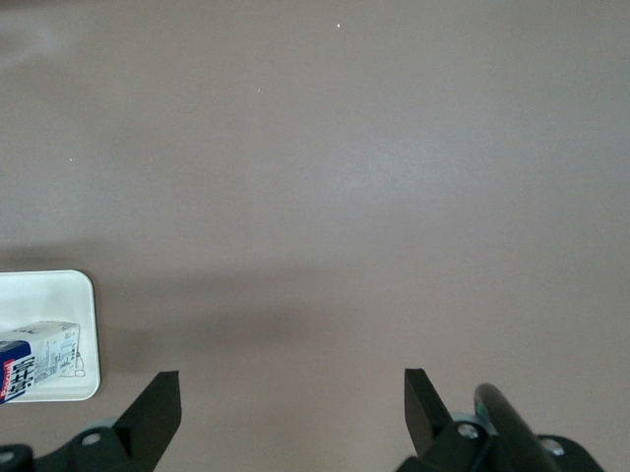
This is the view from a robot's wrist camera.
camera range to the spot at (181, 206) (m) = 0.61
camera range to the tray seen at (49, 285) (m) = 0.63
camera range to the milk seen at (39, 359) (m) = 0.54
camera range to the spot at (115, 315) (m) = 0.63
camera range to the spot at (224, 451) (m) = 0.64
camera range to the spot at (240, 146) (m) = 0.60
